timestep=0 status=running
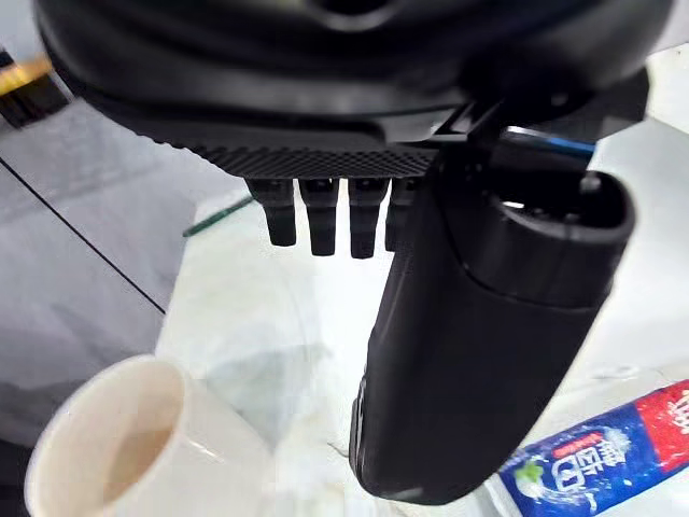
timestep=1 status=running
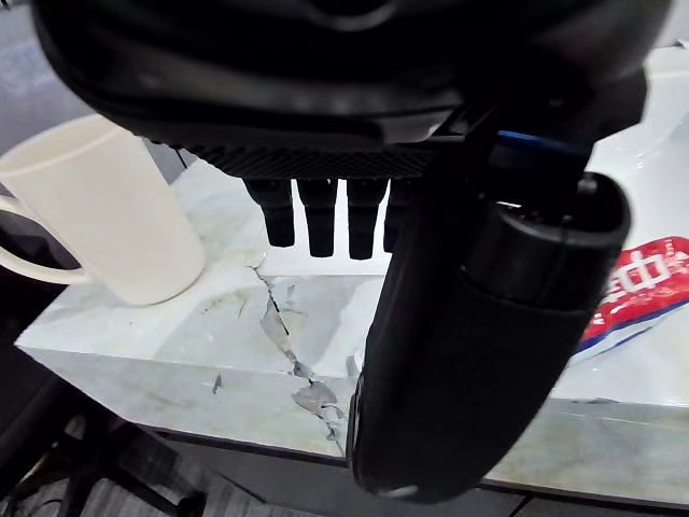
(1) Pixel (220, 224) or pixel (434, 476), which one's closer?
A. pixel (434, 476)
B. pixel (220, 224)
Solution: A.
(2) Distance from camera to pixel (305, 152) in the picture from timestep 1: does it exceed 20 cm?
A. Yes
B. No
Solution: B.
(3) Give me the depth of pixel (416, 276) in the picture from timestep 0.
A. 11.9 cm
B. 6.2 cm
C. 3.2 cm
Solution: B.
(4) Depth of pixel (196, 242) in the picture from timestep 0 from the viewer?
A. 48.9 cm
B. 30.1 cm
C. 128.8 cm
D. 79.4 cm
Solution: A.
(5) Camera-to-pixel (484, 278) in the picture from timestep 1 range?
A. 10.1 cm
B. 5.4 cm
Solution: B.
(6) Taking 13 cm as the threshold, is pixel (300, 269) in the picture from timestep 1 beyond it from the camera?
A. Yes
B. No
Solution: A.
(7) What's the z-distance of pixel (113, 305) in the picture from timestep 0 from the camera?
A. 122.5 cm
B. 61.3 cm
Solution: B.
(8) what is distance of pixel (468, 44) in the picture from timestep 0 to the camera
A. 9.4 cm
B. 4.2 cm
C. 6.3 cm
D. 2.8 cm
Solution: B.
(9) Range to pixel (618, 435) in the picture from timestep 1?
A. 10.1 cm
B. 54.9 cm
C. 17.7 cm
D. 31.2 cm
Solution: C.
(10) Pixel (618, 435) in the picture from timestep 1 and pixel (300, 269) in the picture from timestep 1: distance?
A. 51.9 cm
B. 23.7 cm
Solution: B.
